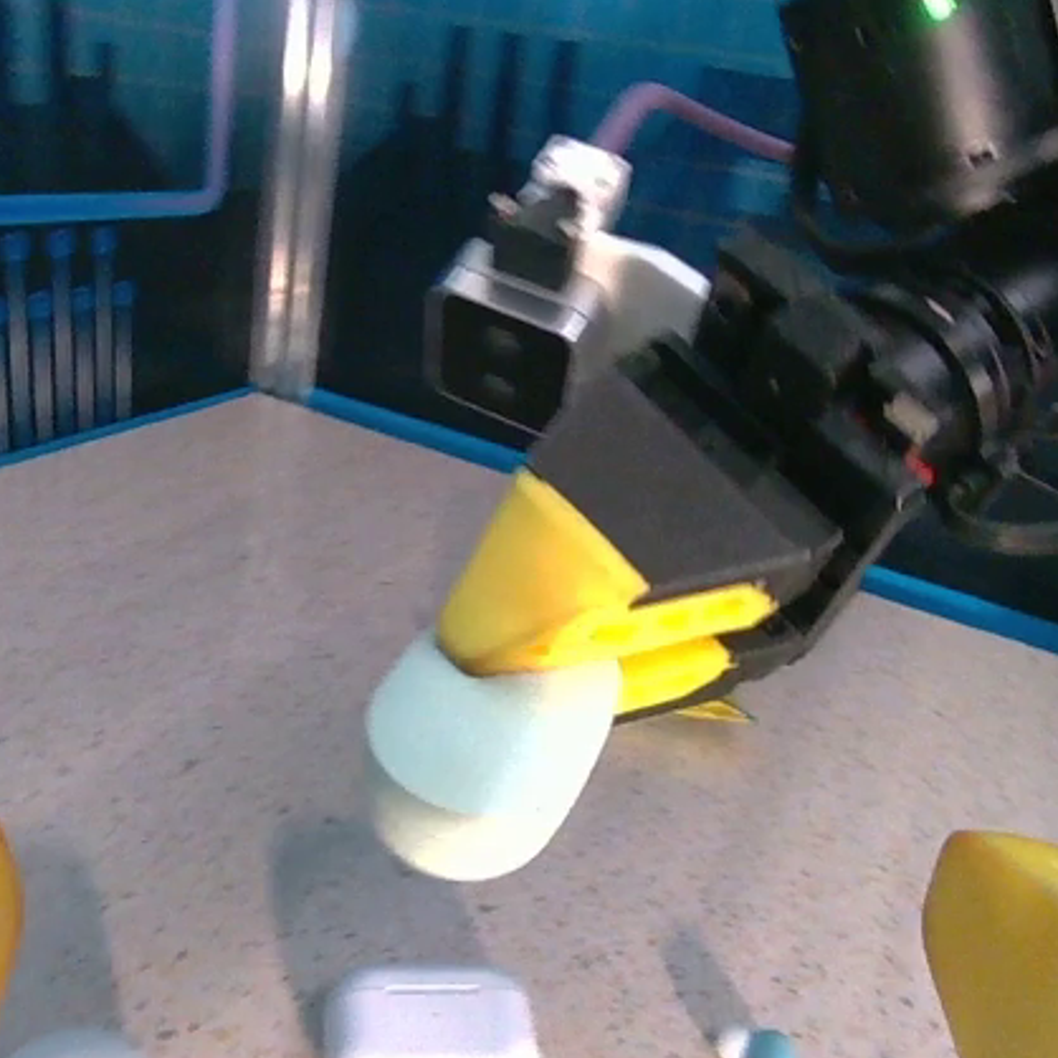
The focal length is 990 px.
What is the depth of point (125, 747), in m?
0.388
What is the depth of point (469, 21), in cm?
72.2
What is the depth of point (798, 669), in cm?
52.4
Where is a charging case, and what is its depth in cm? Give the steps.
Position in the image: (431, 1044)
Endpoints: (325, 1045), (537, 1045)
Size in the image = 537 − 325 = 212 px
Real size ≈ 5.8 cm
Distance from the camera = focal length × real size / size in the image = 990 × 5.8 / 212 = 27.1 cm
